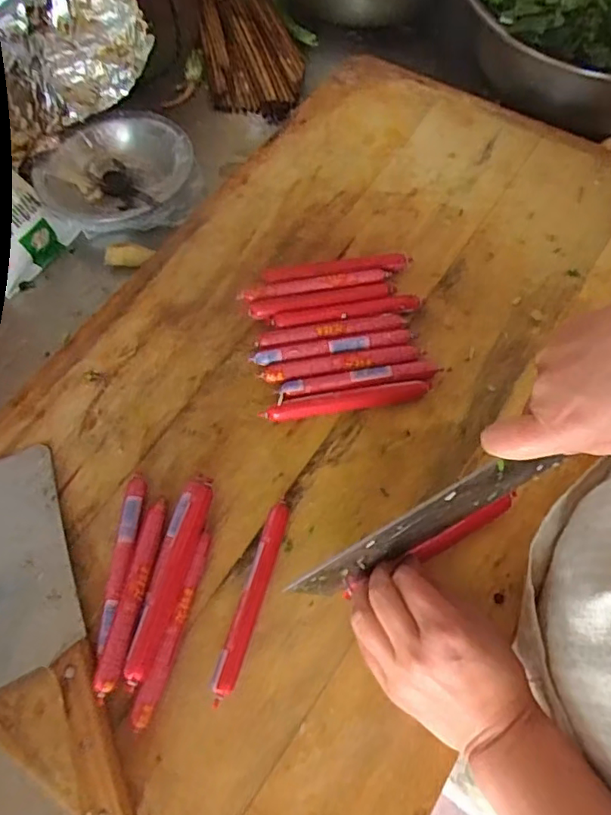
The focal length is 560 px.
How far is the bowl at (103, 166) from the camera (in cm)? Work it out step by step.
Endpoints: (30, 173), (193, 173)
Real size ≈ 18.6 cm
Apparent size = 193 - 30 = 163 px
Depth = focal length * real size / apparent size = 560 * 18.6 / 163 = 63.9 cm
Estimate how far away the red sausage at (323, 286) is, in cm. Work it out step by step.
Endpoints: (240, 295), (391, 274)
Real size ≈ 14.2 cm
Apparent size = sqrt((391 - 240)^2 + (295 - 274)^2) = 152 px
Depth = focal length * real size / apparent size = 560 * 14.2 / 152 = 52.3 cm
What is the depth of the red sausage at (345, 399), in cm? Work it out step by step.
Endpoints: (261, 416), (430, 387)
Real size ≈ 14.3 cm
Apparent size = sqrt((430 - 261)^2 + (416 - 387)^2) = 171 px
Depth = focal length * real size / apparent size = 560 * 14.3 / 171 = 46.8 cm
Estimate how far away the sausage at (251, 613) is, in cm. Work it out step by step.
Endpoints: (284, 502), (216, 706)
Real size ≈ 15.6 cm
Apparent size = sqrt((284 - 216)^2 + (706 - 502)^2) = 215 px
Depth = focal length * real size / apparent size = 560 * 15.6 / 215 = 40.6 cm
